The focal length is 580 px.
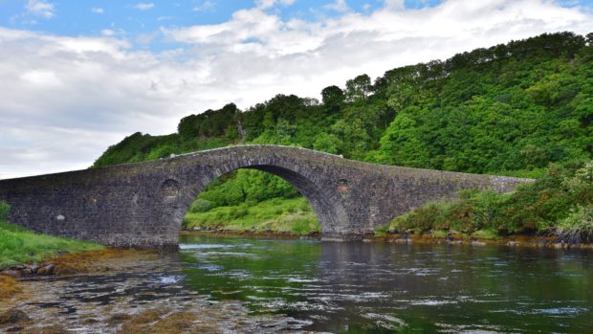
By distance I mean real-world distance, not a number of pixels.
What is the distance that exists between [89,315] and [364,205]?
2576 cm

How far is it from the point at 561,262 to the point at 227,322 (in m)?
13.1

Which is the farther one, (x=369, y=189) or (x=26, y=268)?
(x=369, y=189)

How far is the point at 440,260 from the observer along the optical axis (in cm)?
2067

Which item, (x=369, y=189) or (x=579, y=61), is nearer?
(x=369, y=189)

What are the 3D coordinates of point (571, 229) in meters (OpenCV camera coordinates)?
(11.37, 2.57, 23.98)

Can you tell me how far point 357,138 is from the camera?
202ft

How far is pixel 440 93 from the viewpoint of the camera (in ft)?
198

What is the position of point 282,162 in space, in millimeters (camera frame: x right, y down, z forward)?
(-766, -264, 32031)

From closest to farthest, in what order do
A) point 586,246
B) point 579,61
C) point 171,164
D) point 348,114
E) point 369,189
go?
point 586,246, point 171,164, point 369,189, point 579,61, point 348,114

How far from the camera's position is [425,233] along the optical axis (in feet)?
109

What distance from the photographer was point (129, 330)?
893cm

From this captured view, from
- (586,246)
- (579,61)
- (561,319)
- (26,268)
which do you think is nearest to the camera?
(561,319)

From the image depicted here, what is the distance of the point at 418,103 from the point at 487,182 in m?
26.9

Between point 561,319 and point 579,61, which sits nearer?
point 561,319

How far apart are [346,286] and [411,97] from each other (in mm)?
51857

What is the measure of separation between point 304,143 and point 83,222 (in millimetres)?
38151

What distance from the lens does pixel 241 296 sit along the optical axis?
12.8 metres

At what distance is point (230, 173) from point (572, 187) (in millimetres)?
51157

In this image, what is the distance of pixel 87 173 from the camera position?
26.7m

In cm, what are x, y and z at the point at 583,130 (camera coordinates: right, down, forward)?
(2193, -277, 4428)

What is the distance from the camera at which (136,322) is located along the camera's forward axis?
9.53m

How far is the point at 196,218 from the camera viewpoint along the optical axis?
5500 cm
